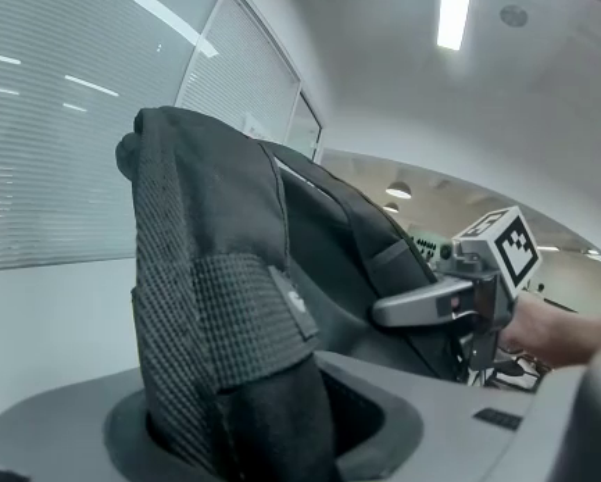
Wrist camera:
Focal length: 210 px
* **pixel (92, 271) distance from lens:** 54.1 centimeters
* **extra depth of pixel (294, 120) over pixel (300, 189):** 173.7 centimeters
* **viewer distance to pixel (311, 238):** 19.2 centimeters
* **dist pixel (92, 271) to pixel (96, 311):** 26.4 centimeters
